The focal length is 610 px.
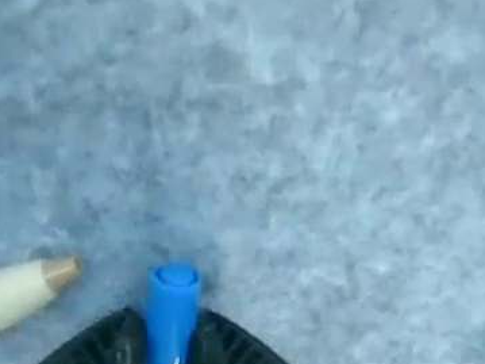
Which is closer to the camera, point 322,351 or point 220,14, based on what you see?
point 220,14

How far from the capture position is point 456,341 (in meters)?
0.12

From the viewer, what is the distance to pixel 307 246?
0.371 ft

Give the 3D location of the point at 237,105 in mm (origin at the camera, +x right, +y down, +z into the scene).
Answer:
(-1, -13, 100)

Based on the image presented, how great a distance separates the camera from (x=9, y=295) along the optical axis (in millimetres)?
106

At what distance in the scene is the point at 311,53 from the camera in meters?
0.10

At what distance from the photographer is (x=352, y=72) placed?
3.89 inches

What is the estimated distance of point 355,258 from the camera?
0.377 ft

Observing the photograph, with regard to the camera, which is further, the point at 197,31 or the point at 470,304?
the point at 470,304

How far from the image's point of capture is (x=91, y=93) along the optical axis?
3.85 inches

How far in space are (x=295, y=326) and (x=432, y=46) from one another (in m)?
0.06

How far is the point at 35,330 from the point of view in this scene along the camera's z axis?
119mm

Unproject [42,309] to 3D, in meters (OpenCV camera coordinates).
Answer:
(-0.039, 0.025, 0.117)

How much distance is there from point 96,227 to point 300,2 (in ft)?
0.17

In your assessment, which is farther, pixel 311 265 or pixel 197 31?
pixel 311 265

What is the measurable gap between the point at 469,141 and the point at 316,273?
36mm

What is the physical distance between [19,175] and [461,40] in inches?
2.96
